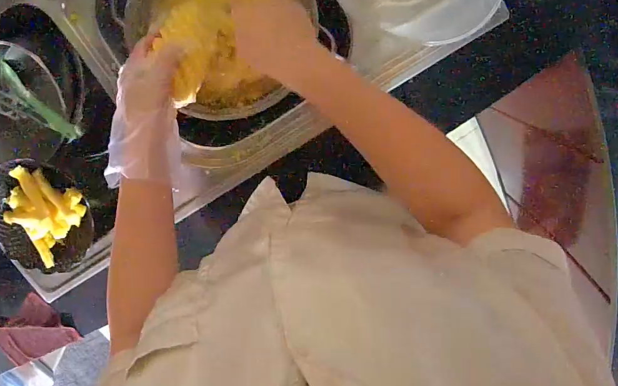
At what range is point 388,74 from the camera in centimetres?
45.6

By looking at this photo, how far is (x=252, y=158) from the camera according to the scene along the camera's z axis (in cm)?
50.2

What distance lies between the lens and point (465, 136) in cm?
130.3

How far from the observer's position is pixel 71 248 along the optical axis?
0.532 m

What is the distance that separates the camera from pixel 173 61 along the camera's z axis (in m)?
0.376

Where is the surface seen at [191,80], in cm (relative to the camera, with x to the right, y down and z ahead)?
(-13.1, -12.9, 41.3)

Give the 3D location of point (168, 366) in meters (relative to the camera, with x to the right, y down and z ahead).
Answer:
(-0.086, 0.112, 0.217)

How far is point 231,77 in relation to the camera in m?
0.522

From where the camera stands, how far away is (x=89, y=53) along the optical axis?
0.430 metres

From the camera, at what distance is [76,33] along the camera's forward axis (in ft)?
1.366

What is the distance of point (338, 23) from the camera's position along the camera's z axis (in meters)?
0.459
